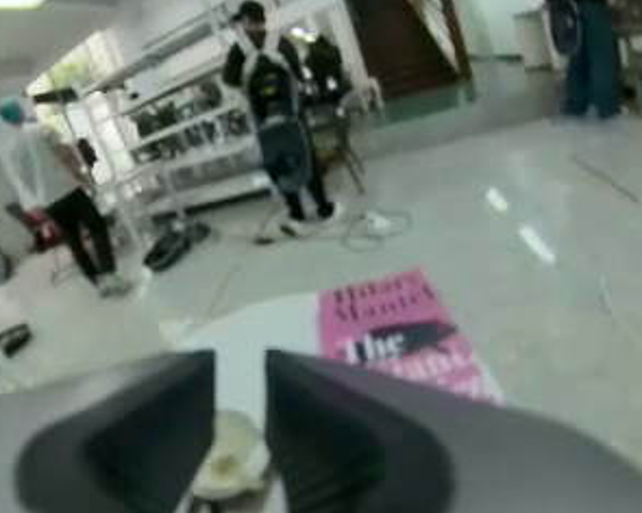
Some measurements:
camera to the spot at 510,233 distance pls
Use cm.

165.1 cm

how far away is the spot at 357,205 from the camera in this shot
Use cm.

245.8 cm

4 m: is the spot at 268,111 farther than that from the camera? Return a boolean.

False

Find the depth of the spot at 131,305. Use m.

2.025 m

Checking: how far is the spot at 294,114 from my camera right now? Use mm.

1866 mm

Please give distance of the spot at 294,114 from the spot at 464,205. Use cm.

119.3 cm

